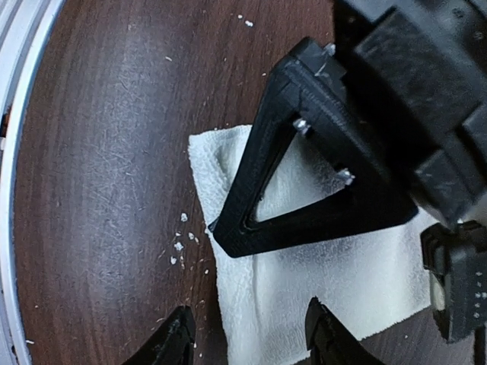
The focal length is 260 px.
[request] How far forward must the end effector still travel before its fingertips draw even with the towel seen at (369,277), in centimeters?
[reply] The towel seen at (369,277) is 4.0 cm ahead.
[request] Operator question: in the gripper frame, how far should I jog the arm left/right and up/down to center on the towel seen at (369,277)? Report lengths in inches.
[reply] Move the gripper 2.8 in right and 0.8 in down.
